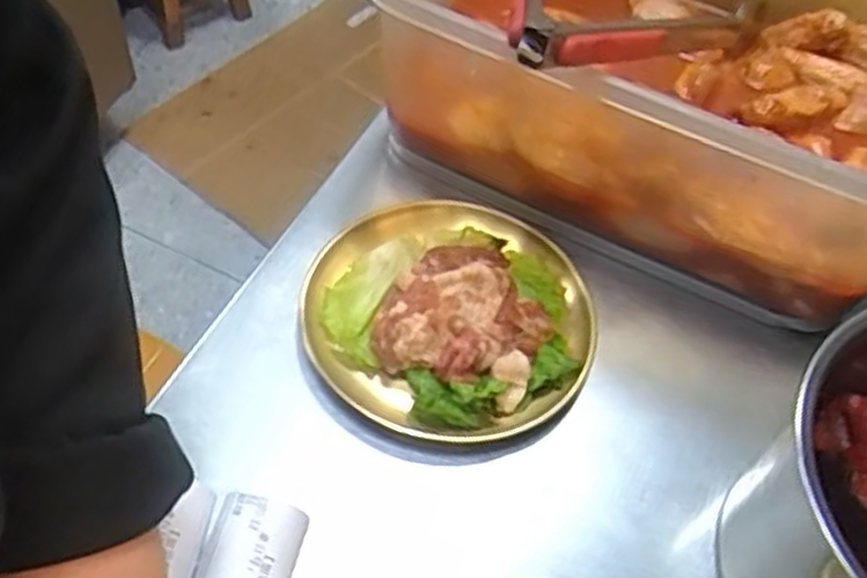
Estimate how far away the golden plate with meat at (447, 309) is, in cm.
48.9
